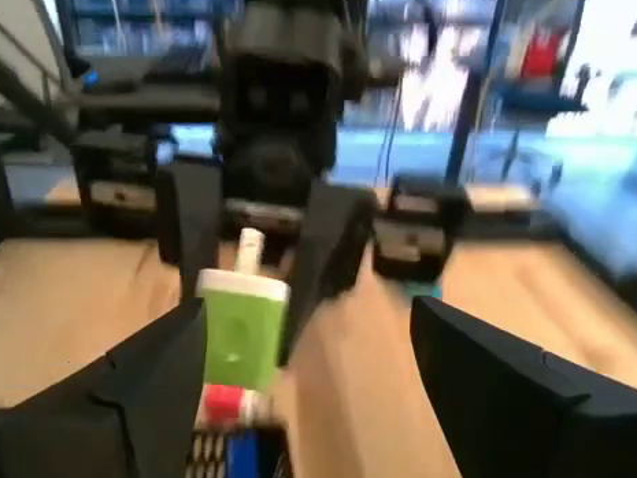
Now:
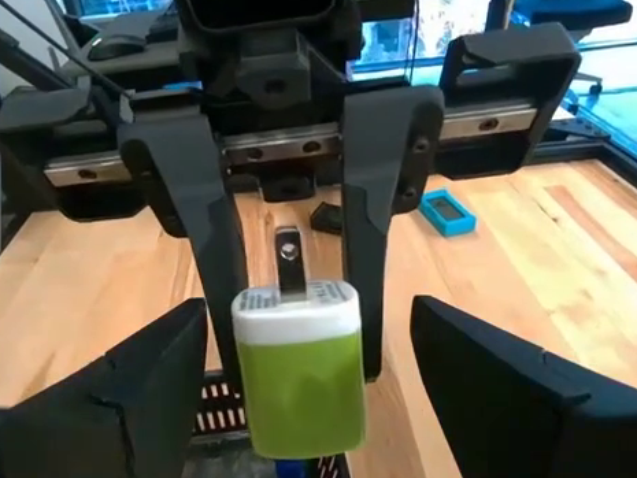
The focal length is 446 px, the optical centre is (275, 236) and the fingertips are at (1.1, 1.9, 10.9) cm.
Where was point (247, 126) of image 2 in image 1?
[245, 193]
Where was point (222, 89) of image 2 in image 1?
[236, 164]
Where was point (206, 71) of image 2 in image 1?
[227, 150]
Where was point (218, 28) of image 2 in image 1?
[244, 123]
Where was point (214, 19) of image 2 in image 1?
[244, 118]
